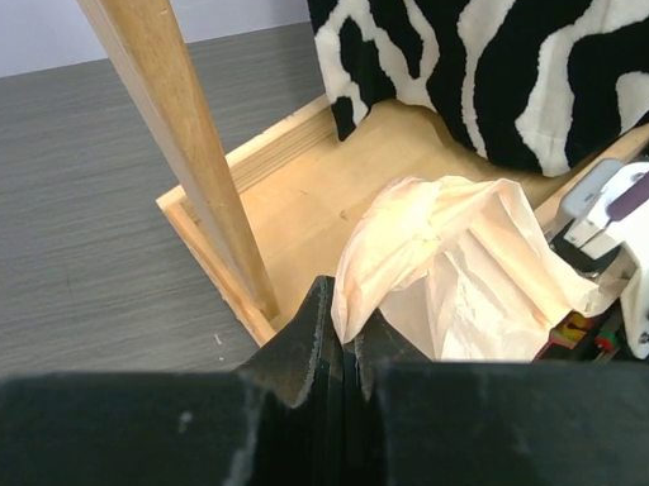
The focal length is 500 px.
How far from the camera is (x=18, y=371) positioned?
1.445 ft

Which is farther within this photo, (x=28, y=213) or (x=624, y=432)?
(x=28, y=213)

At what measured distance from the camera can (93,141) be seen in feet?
1.774

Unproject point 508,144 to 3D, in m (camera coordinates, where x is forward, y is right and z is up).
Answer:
(0.448, 0.170, 0.091)

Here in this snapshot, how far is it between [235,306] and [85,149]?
26.9 centimetres

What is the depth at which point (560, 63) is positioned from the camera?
38.0cm

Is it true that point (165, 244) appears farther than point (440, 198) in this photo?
Yes

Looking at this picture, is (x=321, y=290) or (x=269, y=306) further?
(x=269, y=306)

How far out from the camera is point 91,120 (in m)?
0.552

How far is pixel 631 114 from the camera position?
1.261ft

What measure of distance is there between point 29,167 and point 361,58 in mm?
366

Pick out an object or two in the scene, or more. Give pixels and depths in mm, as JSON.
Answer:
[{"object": "plastic bag", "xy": [453, 260], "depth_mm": 160}]

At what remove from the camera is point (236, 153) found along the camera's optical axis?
463 mm

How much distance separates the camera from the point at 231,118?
54.5 cm

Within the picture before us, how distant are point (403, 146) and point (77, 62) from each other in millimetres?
394

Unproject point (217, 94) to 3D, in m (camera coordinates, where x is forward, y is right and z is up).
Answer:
(0.561, -0.120, 0.167)

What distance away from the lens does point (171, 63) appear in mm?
150
